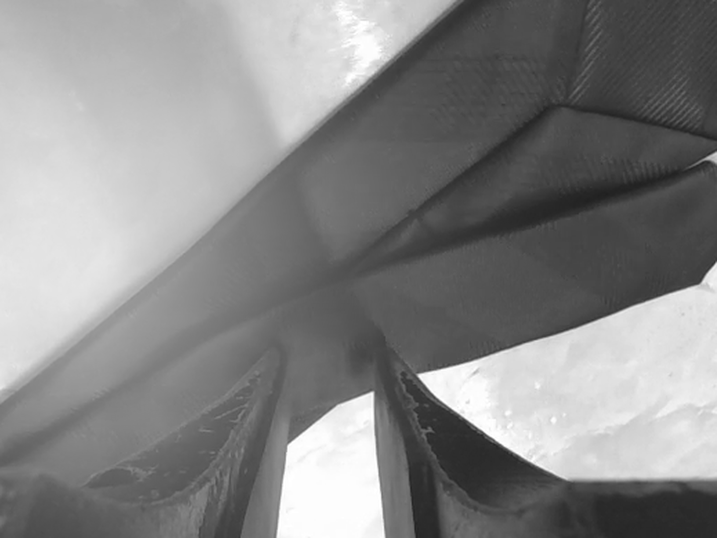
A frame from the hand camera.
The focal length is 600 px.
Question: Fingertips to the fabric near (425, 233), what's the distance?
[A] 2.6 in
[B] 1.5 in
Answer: [B]

